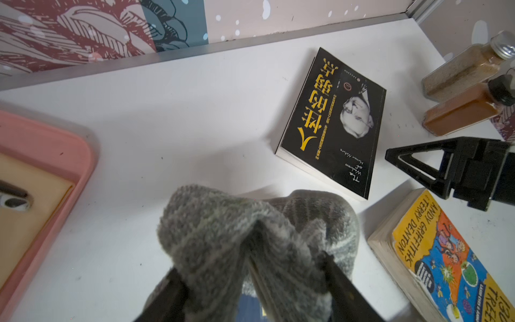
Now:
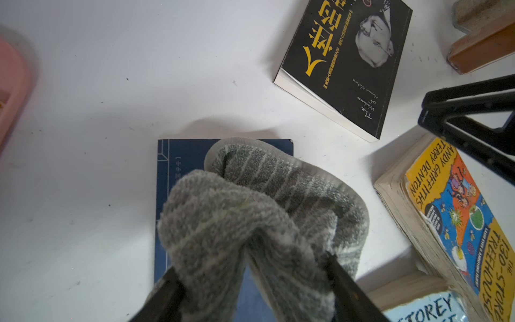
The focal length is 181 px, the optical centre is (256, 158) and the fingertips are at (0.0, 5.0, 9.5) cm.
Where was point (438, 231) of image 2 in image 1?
[430, 289]
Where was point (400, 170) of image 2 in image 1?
[387, 229]
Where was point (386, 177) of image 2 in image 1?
[377, 234]
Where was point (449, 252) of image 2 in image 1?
[443, 311]
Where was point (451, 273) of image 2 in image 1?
out of view
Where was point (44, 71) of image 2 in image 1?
[103, 154]
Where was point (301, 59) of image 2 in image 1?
[296, 138]
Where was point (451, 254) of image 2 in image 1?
[446, 313]
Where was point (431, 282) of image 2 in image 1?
out of view
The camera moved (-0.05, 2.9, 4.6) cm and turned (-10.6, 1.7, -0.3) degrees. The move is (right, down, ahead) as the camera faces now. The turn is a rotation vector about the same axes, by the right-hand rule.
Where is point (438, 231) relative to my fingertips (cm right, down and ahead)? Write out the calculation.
In image 1: (430, 289)
Lens distortion: small
Corrected for the turn = (430, 289) rotated by (10.6, -1.7, 0.3) degrees = (402, 242)
Parallax in x = 402 − 438 = -36 px
Pixels from centre = 402 − 256 = 146 px
Depth = (focal length × move right − pixels from centre × move ahead) ÷ parallax = (181 × (-0.05) − 146 × 4.6) ÷ (-36) = (-9.05 − 671.6) ÷ (-36) = -680.65 ÷ (-36) = 18.9 cm
Right of the camera ≈ 19.1 cm
Down from the camera ≈ 7.3 cm
Offset = (right, down, depth) − fingertips = (19.1, 7.3, 18.9) − (0.0, 5.0, 9.5) = (19.1, 2.3, 9.4) cm
Would closing now pinch that exact spot? no
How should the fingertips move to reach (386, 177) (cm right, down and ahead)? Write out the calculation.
In image 1: (377, 234)
Lens distortion: small
Corrected for the turn = (377, 234) rotated by (10.6, -1.7, 0.3) degrees = (363, 197)
Parallax in x = 363 − 386 = -23 px
Pixels from centre = 363 − 256 = 107 px
Depth = (focal length × move right − pixels from centre × move ahead) ÷ parallax = (181 × (-0.05) − 107 × 4.6) ÷ (-23) = (-9.05 − 492.2) ÷ (-23) = -501.25 ÷ (-23) = 21.8 cm
Right of the camera = (x − centre x) × depth ÷ focal length = (386 − 256) × 21.8 ÷ 181 = 15.7 cm
Down from the camera = (y − centre y) × depth ÷ focal length = (177 − 158) × 21.8 ÷ 181 = 2.3 cm
Offset = (right, down, depth) − fingertips = (15.7, 2.3, 21.8) − (0.0, 5.0, 9.5) = (15.7, -2.7, 12.3) cm
Would closing now pinch that exact spot? no
